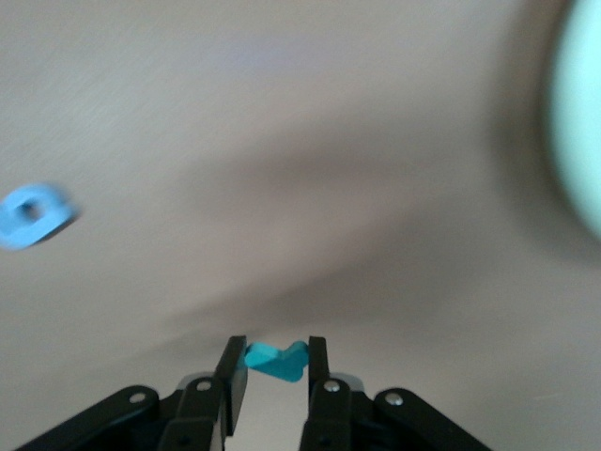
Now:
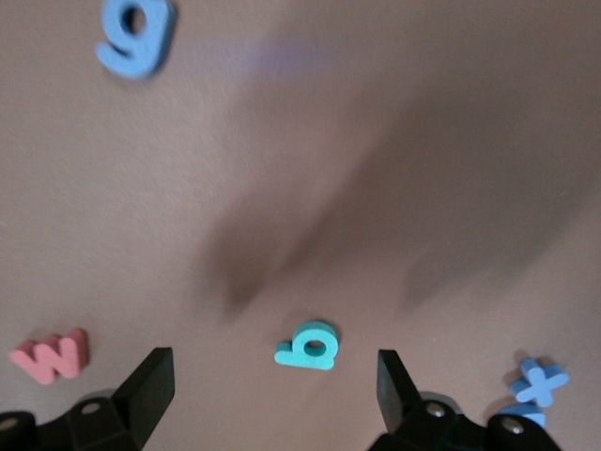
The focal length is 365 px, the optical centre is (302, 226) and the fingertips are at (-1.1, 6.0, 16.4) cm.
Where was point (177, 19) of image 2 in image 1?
[79, 215]
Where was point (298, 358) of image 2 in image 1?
out of view
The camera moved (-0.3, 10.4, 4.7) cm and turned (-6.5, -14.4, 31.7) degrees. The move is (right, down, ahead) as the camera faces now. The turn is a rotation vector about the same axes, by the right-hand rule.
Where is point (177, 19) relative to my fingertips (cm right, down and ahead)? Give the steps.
Match in image 1: (79, 215)
Lens distortion: small
With the camera's turn undone = (79, 215) rotated by (6.5, 14.4, -31.7) degrees = (201, 261)
Disparity in y = 261 - 19 = 242 px
Pixels from centre = 261 - 226 = 35 px
Depth = (focal length * move down - pixels from centre * move ahead) / disparity = (365 * 10.4 - 35 * 4.7) / 242 = (3796 - 164.5) / 242 = 3631.5 / 242 = 15.0 cm
Right of the camera = (x - centre x) * depth / focal length = (177 - 302) * 15.0 / 365 = -5.1 cm
Down from the camera = (y - centre y) * depth / focal length = (19 - 226) * 15.0 / 365 = -8.5 cm
From the fingertips = (right, down, depth) - fingertips = (-5.1, -8.5, 15.0) - (-1.1, 6.0, 16.4) = (-4.0, -14.5, -1.4) cm
Between the fingers? no
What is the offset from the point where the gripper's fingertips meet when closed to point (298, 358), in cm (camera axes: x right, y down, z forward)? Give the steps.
Match in image 1: out of view, so can't triangulate
Estimated depth: about 19.3 cm
Right of the camera = (x - centre x) * depth / focal length = (298 - 302) * 19.3 / 365 = -0.2 cm
Down from the camera = (y - centre y) * depth / focal length = (358 - 226) * 19.3 / 365 = 7.0 cm
From the fingertips = (right, down, depth) - fingertips = (-0.2, 7.0, 19.3) - (-1.1, 6.0, 16.4) = (0.9, 1.0, 2.9) cm
Between the fingers? no
